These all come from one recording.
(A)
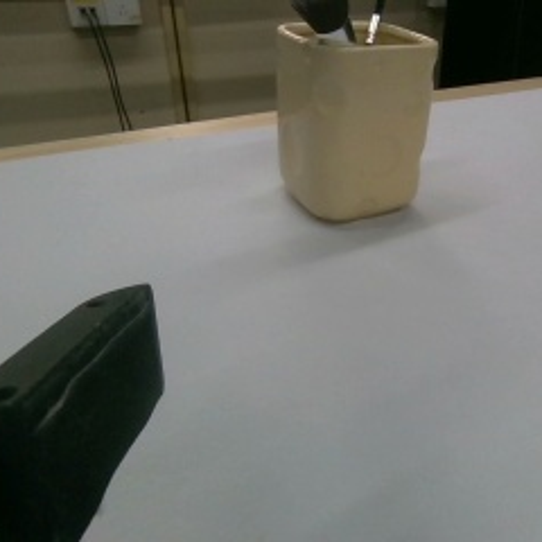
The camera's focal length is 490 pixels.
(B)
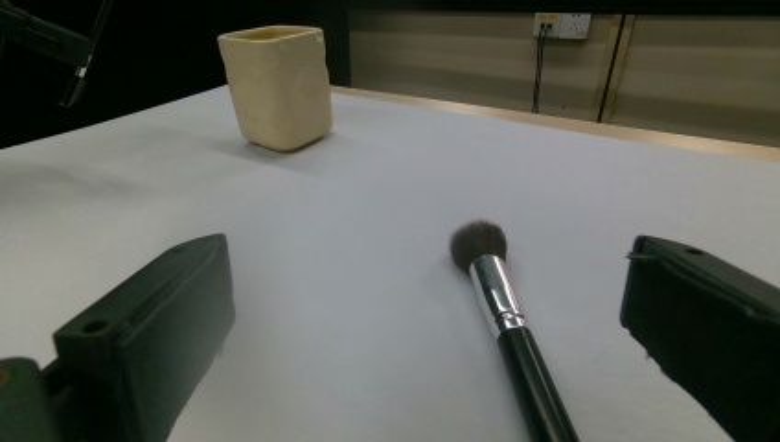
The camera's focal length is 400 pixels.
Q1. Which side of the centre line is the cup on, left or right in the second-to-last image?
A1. Right.

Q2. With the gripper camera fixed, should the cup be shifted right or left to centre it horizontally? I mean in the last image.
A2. Right.

